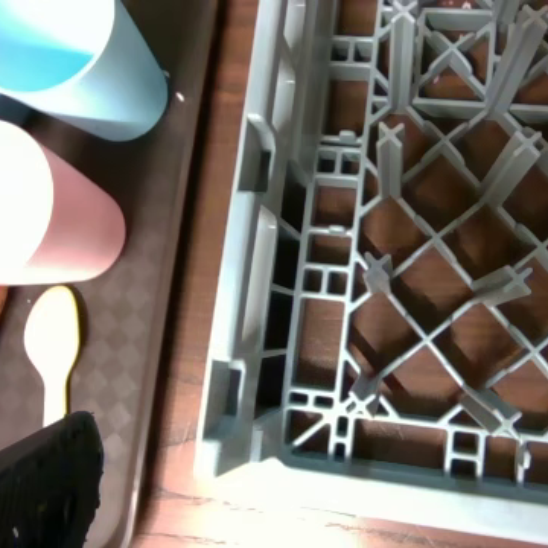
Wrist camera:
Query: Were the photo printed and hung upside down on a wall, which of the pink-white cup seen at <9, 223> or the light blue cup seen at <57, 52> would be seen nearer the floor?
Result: The light blue cup
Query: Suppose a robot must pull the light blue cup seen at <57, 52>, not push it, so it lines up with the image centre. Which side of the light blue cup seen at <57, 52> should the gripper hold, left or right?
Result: Right
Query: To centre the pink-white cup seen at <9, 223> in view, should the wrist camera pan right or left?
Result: Left
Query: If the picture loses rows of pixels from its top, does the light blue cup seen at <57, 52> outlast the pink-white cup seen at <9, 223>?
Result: No
